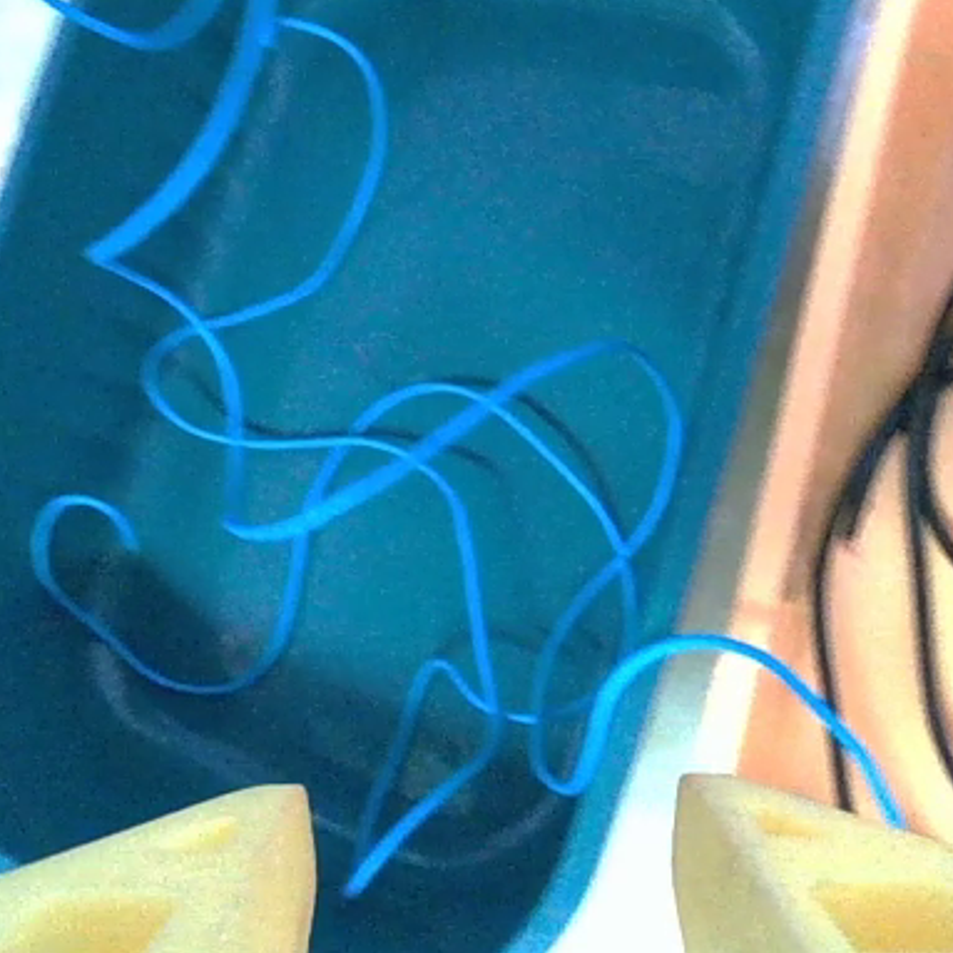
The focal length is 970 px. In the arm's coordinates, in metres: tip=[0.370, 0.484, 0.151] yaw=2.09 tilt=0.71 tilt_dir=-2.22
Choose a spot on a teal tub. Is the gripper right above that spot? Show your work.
Teal tub: pixel (804, 73)
Going straight down, the gripper lands at: (620, 756)
Offset right in the picture ~ 0.037 m
Offset up in the picture ~ 0.109 m
Picture right, in the arm's axes = (cos(yaw), sin(yaw)) = (cos(2.09), sin(2.09)) = (-0.496, 0.868)
Picture up, in the arm's axes = (-sin(yaw), cos(yaw)) = (-0.868, -0.496)
Move = offset right * picture right + offset up * picture up = 0.037 * (-0.496, 0.868) + 0.109 * (-0.868, -0.496) = (-0.113, -0.022) m
New position = tip + move = (0.370, 0.484) + (-0.113, -0.022) = (0.257, 0.462) m
Length of the move = sqrt((-0.113)**2 + (-0.022)**2) = 0.115 m
Lined up (within 0.02 m)? 0.115 >= 0.02, so no
